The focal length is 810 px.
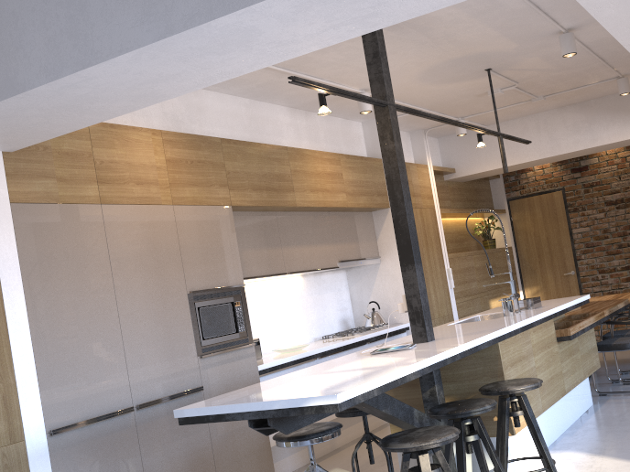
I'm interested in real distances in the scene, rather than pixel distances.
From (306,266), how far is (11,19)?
3802 mm

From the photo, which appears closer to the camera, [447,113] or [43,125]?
[43,125]

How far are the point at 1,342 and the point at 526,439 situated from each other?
123 inches

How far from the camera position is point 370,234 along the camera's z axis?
7.81m

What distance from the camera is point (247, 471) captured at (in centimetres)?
530

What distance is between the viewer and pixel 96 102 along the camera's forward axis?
3538 millimetres

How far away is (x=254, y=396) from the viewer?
3.46 metres

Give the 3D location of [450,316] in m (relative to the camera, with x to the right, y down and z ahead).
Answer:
(1.45, 0.86, 8.61)

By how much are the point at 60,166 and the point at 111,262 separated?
0.59 metres

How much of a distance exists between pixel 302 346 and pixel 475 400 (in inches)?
106

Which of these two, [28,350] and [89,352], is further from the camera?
[89,352]

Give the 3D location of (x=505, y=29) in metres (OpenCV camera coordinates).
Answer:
(1.31, -1.42, 5.55)

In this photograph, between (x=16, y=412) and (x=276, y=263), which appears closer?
(x=16, y=412)

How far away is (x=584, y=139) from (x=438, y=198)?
1735 mm

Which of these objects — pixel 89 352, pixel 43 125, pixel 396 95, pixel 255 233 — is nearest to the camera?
pixel 43 125

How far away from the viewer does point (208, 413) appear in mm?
3374

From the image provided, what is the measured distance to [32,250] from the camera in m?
4.20

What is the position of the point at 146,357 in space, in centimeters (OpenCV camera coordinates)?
(-97, 70, 473)

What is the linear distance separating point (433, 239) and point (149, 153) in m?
4.22

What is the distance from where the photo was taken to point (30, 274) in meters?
4.16

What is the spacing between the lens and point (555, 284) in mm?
10635

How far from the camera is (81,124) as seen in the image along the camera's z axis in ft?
12.7

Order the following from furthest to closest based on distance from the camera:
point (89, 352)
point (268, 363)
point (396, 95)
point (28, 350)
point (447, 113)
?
1. point (447, 113)
2. point (396, 95)
3. point (268, 363)
4. point (89, 352)
5. point (28, 350)
